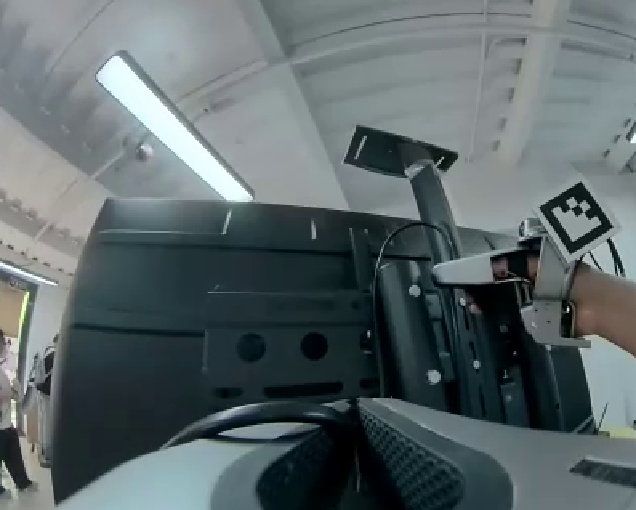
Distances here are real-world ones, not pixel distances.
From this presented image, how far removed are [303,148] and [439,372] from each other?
6.159 ft

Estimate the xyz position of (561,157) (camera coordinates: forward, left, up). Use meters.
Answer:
(1.609, -2.347, 1.041)

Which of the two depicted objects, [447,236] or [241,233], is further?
[241,233]

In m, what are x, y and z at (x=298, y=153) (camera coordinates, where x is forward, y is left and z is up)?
(1.861, 0.163, 0.801)

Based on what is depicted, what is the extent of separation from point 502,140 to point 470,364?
226.2 centimetres

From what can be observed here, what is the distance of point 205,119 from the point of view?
5.075 ft

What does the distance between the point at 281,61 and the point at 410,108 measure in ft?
3.074

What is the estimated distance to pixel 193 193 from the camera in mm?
2145

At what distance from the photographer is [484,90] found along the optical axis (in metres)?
1.283

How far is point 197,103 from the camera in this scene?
1429 millimetres

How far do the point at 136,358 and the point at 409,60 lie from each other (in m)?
1.777

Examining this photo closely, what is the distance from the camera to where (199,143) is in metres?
1.277

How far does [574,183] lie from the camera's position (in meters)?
0.147

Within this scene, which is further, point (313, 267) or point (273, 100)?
point (273, 100)

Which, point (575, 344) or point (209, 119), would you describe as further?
point (209, 119)

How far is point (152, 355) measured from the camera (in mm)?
291

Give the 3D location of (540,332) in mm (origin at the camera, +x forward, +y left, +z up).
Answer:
(163, -209, -71)

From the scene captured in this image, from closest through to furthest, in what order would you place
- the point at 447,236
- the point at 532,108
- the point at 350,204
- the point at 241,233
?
the point at 447,236 → the point at 241,233 → the point at 532,108 → the point at 350,204

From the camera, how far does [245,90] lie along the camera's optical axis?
54.39 inches

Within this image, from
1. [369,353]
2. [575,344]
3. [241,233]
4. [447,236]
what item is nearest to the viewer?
[575,344]

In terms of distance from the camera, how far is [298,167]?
6.563ft

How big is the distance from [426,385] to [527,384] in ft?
0.679

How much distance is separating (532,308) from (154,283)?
19.13 inches
